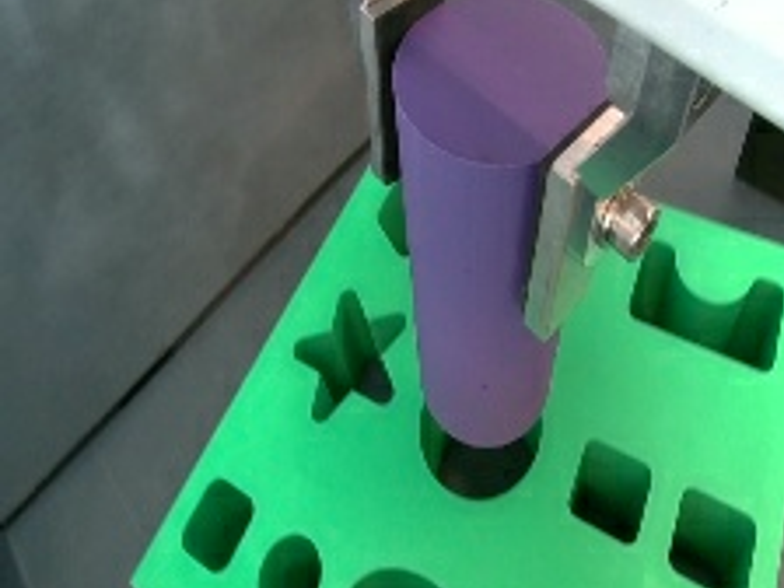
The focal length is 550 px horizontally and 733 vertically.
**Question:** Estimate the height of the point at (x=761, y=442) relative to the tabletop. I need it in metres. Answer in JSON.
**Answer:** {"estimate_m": 0.049}

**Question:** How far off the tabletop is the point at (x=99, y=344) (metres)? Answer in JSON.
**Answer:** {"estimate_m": 0.024}

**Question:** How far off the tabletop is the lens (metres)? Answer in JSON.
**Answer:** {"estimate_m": 0.261}

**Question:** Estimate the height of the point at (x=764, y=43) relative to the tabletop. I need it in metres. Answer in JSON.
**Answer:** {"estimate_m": 0.219}

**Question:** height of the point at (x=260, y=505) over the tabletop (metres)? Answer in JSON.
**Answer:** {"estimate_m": 0.049}

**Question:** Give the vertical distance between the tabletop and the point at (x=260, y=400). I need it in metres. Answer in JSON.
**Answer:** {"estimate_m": 0.049}

